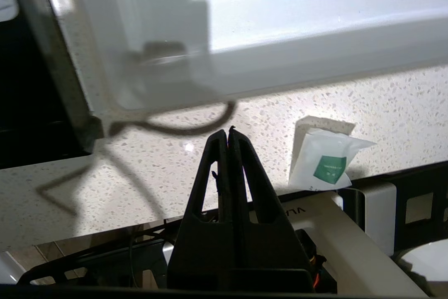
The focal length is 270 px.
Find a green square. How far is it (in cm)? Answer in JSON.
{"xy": [331, 166], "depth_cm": 25.5}
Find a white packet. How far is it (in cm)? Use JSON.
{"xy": [329, 148], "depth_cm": 25.7}
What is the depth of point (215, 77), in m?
0.245
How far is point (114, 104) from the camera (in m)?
0.220
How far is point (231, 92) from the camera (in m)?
0.248
